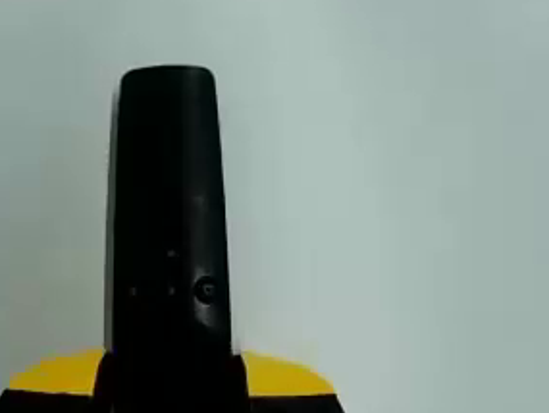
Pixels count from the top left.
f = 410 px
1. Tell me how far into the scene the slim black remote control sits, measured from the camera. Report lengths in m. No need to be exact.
0.13
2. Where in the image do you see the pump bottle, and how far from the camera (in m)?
Not visible.
